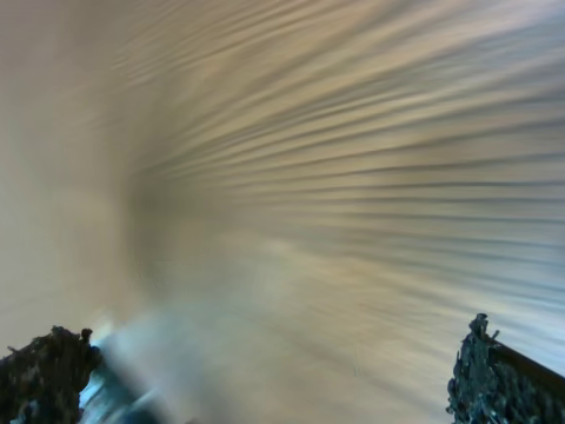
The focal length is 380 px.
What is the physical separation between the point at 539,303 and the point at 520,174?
50mm

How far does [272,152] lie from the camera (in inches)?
8.88

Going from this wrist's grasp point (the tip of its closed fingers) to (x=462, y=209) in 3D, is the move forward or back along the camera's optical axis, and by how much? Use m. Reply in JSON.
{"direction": "forward", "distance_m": 0.059}

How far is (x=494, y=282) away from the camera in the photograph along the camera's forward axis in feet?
0.506

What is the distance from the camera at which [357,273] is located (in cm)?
20.8

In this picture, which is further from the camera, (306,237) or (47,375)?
(306,237)

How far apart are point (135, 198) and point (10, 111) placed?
1.606 feet

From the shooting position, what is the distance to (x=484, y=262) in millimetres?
155

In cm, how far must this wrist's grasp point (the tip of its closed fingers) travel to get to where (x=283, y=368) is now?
22.2

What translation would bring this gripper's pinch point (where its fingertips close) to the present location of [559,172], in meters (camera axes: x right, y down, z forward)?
(0.093, -0.047, 0.031)

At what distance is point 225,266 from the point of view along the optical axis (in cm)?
31.3

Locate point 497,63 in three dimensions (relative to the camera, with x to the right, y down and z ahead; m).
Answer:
(0.072, -0.050, 0.129)

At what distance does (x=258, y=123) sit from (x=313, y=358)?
16.3 cm

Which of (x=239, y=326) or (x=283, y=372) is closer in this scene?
(x=283, y=372)

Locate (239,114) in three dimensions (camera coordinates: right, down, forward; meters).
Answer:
(-0.027, -0.060, 0.237)

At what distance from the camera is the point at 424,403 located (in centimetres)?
20.3

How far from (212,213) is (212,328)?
0.135 meters

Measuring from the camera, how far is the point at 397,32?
15.0 cm

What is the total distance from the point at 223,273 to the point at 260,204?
9.7 cm

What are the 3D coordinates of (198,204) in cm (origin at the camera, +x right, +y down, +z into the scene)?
(-6.9, -0.6, 31.2)

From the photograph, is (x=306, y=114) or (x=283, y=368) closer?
(x=306, y=114)

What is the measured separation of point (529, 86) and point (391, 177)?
63 millimetres

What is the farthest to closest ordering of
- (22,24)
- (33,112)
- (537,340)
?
1. (33,112)
2. (22,24)
3. (537,340)

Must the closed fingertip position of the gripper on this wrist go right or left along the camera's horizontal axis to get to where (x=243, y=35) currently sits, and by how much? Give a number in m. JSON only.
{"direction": "left", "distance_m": 0.020}

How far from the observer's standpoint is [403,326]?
19.7 cm

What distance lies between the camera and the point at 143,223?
42.0 centimetres

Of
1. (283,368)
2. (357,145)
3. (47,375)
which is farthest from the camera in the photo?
(283,368)
